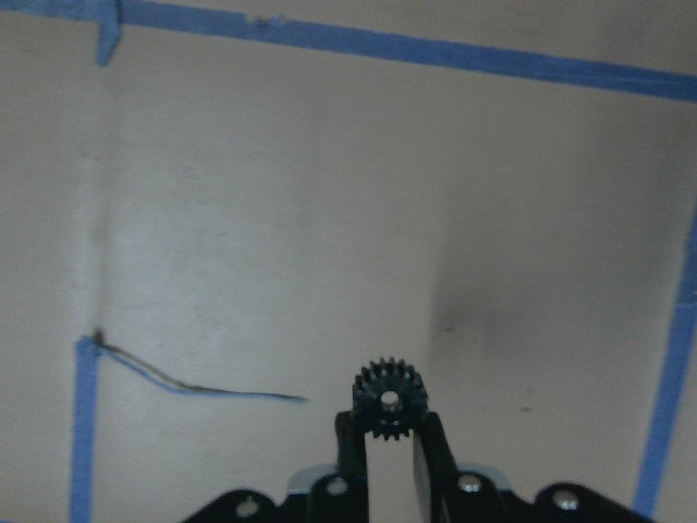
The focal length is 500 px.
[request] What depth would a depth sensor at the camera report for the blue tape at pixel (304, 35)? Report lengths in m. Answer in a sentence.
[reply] Looking through the camera, the blue tape at pixel (304, 35) is about 0.199 metres away.
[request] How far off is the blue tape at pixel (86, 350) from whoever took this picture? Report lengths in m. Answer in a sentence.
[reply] The z-distance from the camera to the blue tape at pixel (86, 350) is 0.222 metres.
